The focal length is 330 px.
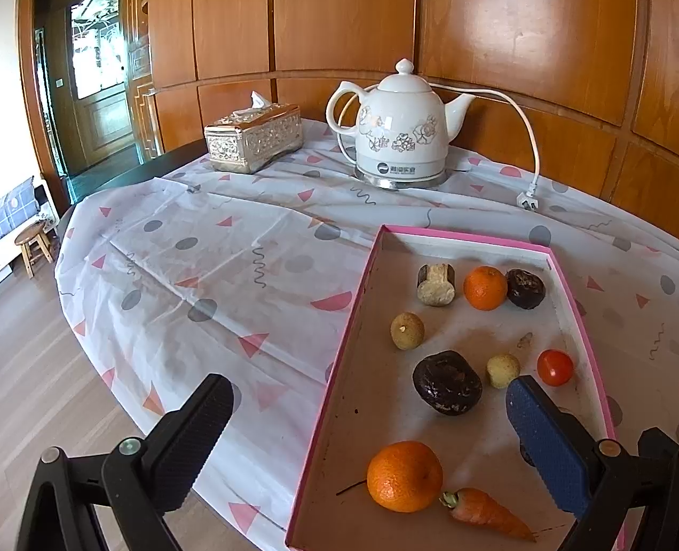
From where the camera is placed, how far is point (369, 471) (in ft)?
0.494

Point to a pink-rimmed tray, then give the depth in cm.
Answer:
(350, 330), 23.7 cm

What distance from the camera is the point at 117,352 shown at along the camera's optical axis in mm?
272

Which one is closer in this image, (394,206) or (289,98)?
(394,206)

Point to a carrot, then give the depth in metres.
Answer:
[489,514], 0.128 metres

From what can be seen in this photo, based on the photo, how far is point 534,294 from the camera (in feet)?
0.846

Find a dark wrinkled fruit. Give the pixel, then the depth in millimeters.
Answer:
[447, 382], 188 millimeters

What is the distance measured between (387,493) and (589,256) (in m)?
0.381

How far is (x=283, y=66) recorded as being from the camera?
0.678 meters

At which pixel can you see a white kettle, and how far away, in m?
(401, 133), 0.432 m

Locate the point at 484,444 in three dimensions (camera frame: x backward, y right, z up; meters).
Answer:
(-0.178, 0.092, -0.111)

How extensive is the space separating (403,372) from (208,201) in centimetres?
41.2

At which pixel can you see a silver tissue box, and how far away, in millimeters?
(253,143), 552 millimeters

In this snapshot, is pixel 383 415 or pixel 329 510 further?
pixel 383 415

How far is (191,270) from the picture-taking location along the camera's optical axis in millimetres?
348

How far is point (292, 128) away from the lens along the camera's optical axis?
24.30 inches

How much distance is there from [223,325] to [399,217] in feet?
0.797

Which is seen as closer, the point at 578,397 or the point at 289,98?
the point at 578,397

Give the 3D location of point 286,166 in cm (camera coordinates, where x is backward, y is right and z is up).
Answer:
(-57.9, -10.1, 20.2)

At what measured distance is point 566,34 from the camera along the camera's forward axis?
12.40 inches

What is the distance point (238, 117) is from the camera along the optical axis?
1.792 ft

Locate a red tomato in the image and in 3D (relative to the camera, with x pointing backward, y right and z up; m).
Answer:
(554, 367), at (-0.196, 0.156, -0.068)

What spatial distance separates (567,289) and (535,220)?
0.144 metres
